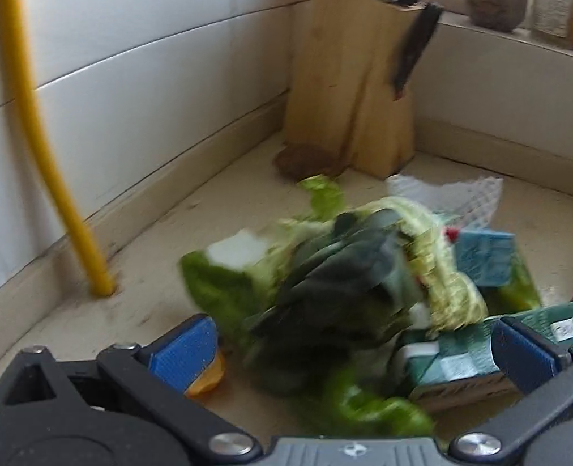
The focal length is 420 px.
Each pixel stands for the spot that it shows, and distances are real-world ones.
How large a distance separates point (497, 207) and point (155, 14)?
0.405m

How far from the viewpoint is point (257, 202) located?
0.443m

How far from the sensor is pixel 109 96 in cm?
33.9

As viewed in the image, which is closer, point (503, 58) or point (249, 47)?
point (503, 58)

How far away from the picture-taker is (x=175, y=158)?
1.440 feet

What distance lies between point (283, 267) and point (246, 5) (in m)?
0.338

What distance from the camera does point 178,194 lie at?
440 mm

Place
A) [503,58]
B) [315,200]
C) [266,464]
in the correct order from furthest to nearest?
[503,58] > [315,200] > [266,464]

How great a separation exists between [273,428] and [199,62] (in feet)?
1.176

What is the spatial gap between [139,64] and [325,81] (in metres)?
0.206

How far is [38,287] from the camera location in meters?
0.313

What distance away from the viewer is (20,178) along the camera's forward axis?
0.286 m

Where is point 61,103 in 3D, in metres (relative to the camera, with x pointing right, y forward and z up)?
(-0.186, 0.298, 0.101)

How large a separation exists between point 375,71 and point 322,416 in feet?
1.099

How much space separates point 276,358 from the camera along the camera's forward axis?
235mm

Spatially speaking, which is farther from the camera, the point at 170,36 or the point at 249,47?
the point at 249,47

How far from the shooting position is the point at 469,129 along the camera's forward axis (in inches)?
18.99

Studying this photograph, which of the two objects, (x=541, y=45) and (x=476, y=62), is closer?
(x=541, y=45)

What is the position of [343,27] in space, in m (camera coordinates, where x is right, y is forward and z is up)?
(0.054, 0.401, 0.213)

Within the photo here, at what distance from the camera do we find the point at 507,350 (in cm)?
11.4

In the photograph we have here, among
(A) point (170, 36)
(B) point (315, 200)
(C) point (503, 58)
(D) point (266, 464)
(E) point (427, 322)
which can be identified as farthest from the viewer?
(C) point (503, 58)

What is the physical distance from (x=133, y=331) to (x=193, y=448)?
27.4 cm

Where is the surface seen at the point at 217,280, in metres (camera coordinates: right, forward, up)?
(-0.050, 0.299, -0.034)
